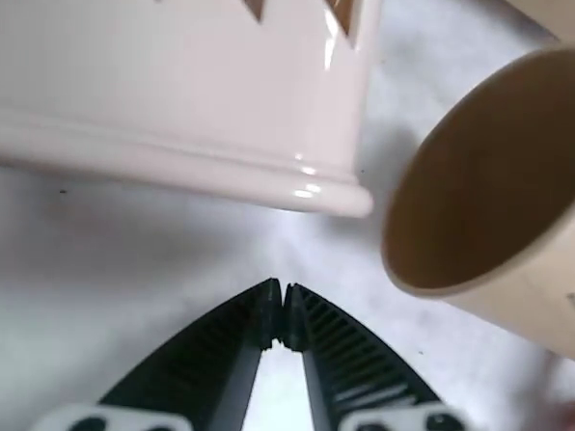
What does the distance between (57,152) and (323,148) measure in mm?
43

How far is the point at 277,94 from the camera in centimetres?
7.7

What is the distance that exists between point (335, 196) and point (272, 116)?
1.8cm

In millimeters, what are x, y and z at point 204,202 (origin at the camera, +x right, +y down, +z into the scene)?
(-29, -5, 153)

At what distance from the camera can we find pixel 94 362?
137 mm

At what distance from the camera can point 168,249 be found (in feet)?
0.474

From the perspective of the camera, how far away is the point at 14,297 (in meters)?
0.135

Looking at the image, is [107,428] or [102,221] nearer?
[107,428]

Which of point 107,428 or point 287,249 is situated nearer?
point 107,428

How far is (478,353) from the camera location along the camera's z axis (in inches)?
7.32

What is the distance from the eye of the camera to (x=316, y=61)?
8.0cm

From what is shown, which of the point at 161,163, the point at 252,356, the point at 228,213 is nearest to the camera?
the point at 161,163

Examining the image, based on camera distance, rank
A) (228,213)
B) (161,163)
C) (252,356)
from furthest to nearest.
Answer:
(228,213)
(252,356)
(161,163)

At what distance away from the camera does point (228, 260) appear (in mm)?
149

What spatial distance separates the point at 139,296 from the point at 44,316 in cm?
2.7

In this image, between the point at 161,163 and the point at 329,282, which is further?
the point at 329,282

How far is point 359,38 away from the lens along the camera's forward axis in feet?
0.274

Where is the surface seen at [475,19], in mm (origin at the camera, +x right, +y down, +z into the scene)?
(81, -84, 186)

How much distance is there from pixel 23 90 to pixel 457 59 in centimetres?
16.7

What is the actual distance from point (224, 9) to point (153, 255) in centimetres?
9.0

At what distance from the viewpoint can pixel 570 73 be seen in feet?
0.412

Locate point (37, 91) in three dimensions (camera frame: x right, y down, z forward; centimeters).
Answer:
(-3.8, -1.9, 6.7)

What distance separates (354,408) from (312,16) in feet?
0.238
